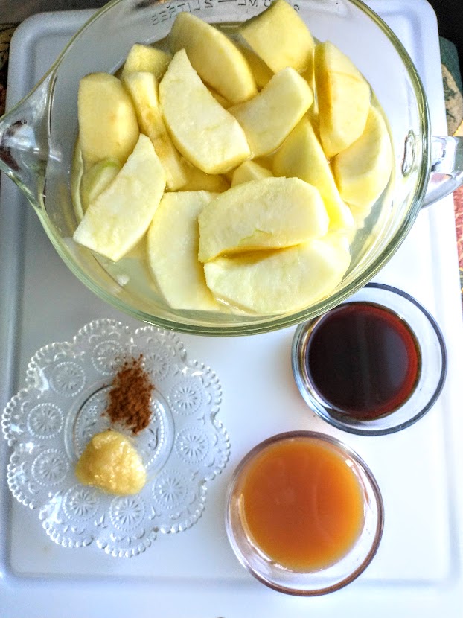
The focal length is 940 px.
the surface at (375, 437) distance from viewpoint: 56.4cm
farther one between the dark maple syrup located at (362, 360) and the surface at (343, 69): the dark maple syrup located at (362, 360)
the small glass bowl of apple cider located at (304, 513) depth value: 55.9cm
